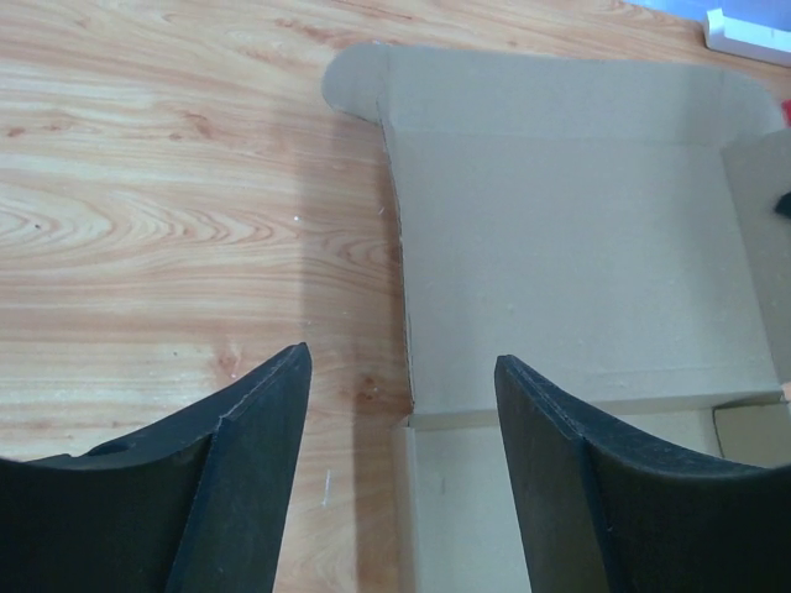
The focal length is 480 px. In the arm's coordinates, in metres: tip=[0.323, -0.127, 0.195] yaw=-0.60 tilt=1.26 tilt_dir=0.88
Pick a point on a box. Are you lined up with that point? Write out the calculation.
Box: at (595, 235)
Spot straight below the gripper: (326, 425)
Offset right in the image ≈ 0.174 m
Offset up in the image ≈ 0.137 m
Image right, in the arm's axes = (cos(yaw), sin(yaw)) = (cos(-0.60), sin(-0.60)) = (0.825, -0.565)
Image up, in the arm's axes = (-sin(yaw), cos(yaw)) = (0.565, 0.825)
Move = offset right × image right + offset up × image up = 0.174 × (0.825, -0.565) + 0.137 × (0.565, 0.825) = (0.221, 0.015) m
Goal = tip + move = (0.323, -0.127) + (0.221, 0.015) = (0.544, -0.112) m
Length of the move = √(0.221² + 0.015²) = 0.222 m
Lined up (within 0.02 m)? 0.222 ≥ 0.02, so no
